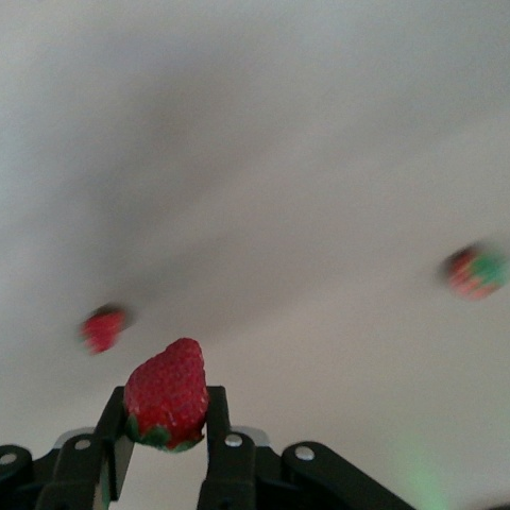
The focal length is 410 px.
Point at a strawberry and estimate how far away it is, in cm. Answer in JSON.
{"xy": [167, 394], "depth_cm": 13.4}
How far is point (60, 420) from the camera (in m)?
0.434
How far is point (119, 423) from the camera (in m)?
0.132
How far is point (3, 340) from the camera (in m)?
0.372
